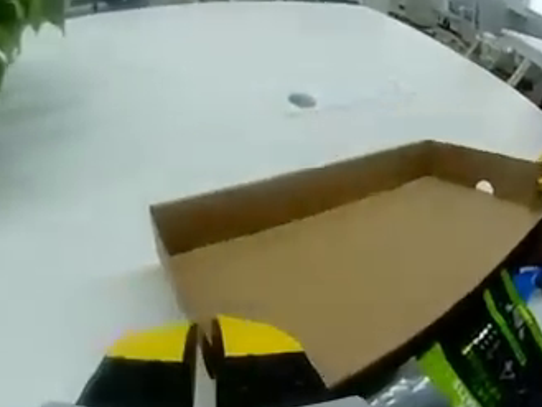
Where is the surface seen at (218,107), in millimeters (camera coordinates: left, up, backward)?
(67, 125, -439)

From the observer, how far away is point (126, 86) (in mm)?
451

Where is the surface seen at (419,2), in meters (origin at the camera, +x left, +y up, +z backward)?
(-2.196, 2.640, -3.933)

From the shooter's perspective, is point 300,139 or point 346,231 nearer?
point 346,231

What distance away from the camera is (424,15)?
399.5cm

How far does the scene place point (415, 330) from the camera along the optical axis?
0.502ft

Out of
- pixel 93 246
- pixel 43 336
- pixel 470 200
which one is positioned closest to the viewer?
pixel 43 336

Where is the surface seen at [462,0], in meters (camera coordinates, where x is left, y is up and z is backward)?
(-2.796, 2.601, -3.676)

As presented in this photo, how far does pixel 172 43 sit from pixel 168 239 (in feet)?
1.61

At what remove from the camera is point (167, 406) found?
65mm

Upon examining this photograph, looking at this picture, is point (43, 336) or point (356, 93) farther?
point (356, 93)

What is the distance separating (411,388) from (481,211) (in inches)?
6.56

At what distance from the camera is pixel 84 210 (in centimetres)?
28.5

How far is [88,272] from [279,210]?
16.1cm

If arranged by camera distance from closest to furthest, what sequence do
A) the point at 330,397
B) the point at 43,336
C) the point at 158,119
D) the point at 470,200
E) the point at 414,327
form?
1. the point at 330,397
2. the point at 414,327
3. the point at 43,336
4. the point at 470,200
5. the point at 158,119

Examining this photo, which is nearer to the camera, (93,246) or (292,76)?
(93,246)

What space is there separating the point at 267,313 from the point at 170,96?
36.3 cm

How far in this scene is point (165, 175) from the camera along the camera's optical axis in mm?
335

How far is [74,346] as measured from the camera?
0.20m

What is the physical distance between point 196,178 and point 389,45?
0.68 m

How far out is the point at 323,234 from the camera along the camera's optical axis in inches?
10.39

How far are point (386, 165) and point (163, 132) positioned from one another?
0.25 metres

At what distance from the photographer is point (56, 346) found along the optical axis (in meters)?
0.19
